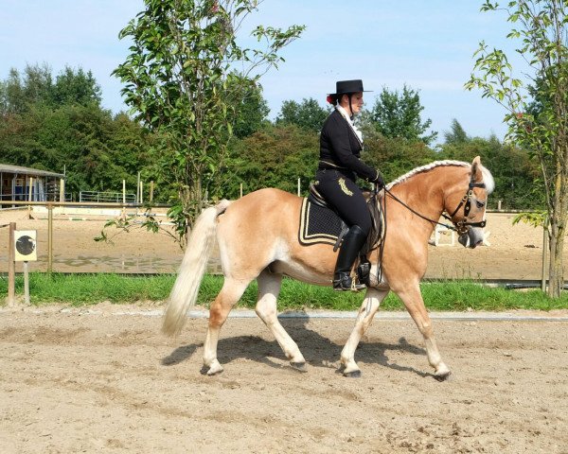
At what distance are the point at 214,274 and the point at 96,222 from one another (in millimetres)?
20719

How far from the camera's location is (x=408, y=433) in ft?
15.8

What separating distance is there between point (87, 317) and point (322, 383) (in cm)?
421

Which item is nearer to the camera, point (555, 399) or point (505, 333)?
point (555, 399)

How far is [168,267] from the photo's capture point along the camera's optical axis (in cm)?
1553

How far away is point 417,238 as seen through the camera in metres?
6.54

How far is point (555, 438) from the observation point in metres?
4.80

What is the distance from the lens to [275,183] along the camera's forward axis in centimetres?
4397

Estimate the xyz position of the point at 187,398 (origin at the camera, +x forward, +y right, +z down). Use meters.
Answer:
(5.57, -0.80, 1.43)

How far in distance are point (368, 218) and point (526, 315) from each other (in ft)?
14.3

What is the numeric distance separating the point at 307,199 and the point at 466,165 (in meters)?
1.61

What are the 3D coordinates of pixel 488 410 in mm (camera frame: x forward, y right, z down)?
(5402, 1653, 1485)

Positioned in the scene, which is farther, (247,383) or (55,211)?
(55,211)

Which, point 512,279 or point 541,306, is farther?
point 512,279

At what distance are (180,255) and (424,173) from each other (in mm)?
12848

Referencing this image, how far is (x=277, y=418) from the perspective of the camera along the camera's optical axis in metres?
5.08

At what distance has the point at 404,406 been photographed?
550 cm

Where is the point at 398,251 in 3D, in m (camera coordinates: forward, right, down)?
(6.48, 1.10, 0.23)

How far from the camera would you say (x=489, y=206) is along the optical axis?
45.0 meters

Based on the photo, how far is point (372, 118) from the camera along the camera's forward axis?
187ft

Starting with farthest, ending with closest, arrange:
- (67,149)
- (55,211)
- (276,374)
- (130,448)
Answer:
(67,149)
(55,211)
(276,374)
(130,448)

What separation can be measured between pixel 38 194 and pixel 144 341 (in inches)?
1772

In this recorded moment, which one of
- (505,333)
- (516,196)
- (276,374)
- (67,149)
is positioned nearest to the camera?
(276,374)
